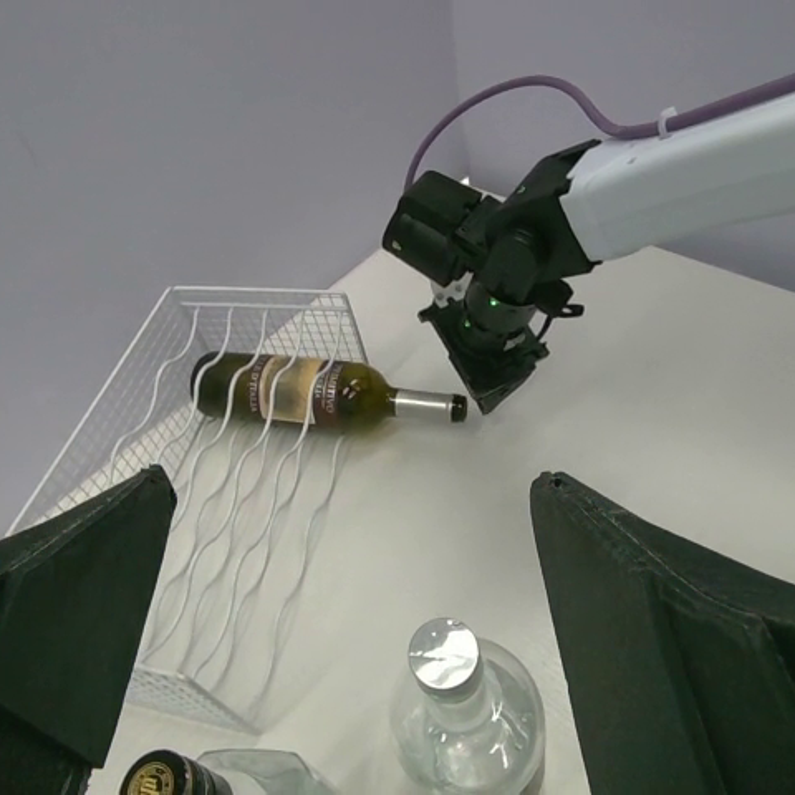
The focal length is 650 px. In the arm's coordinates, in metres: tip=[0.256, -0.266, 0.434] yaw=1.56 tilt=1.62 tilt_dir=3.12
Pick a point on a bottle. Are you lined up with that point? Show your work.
Bottle: pixel (466, 708)
Going straight down, the gripper lands at: (460, 777)
Gap right in the image ≈ 0.010 m
Gap up in the image ≈ 0.017 m
Image right, in the arm's axes = (cos(yaw), sin(yaw)) = (cos(1.56), sin(1.56)) = (0.011, 1.000)
Image up, in the arm's axes = (-sin(yaw), cos(yaw)) = (-1.000, 0.011)
Move = gap right * image right + gap up * image up = 0.010 * (0.011, 1.000) + 0.017 * (-1.000, 0.011) = (-0.017, 0.010) m
New position = tip + move = (0.256, -0.266) + (-0.017, 0.010) = (0.239, -0.256) m
Distance to move = sqrt((-0.017)^2 + 0.010^2) = 0.01972 m
Lined up (within 0.02 m)? 0.01972 < 0.02, so yes
